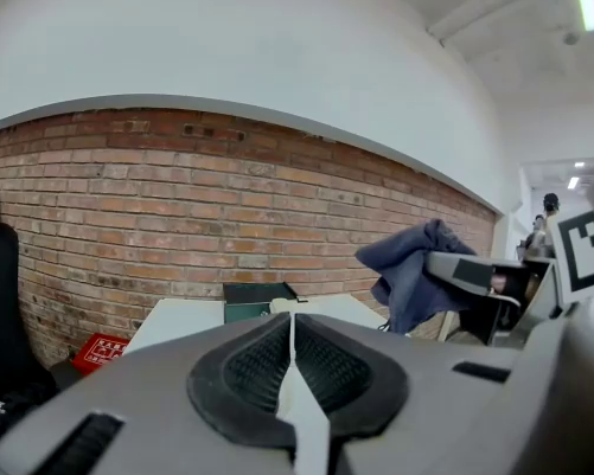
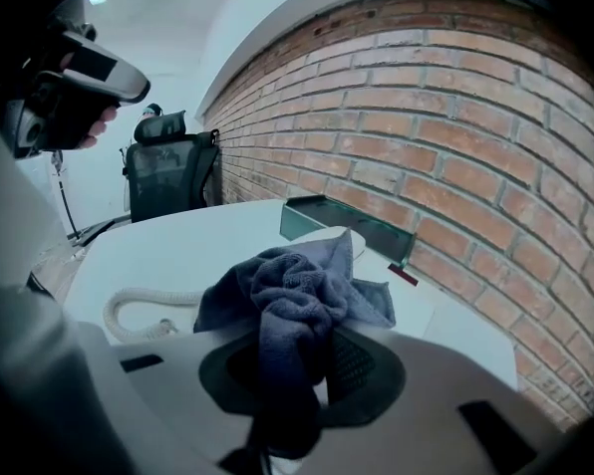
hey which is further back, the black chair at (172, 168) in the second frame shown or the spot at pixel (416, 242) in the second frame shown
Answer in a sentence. Of the black chair at (172, 168) in the second frame shown and the spot at pixel (416, 242) in the second frame shown, the camera is farther from the black chair at (172, 168) in the second frame shown.
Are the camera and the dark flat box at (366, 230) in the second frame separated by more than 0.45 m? No.
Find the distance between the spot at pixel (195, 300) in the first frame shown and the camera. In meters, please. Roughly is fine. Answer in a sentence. Looking through the camera, the spot at pixel (195, 300) in the first frame shown is about 0.61 m away.
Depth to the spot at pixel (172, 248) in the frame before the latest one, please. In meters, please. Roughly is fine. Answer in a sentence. The range from the camera to the spot at pixel (172, 248) in the frame before the latest one is 0.57 m.
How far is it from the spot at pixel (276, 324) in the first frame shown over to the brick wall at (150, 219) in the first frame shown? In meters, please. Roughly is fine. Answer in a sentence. The distance from the spot at pixel (276, 324) in the first frame shown to the brick wall at (150, 219) in the first frame shown is 0.67 m.
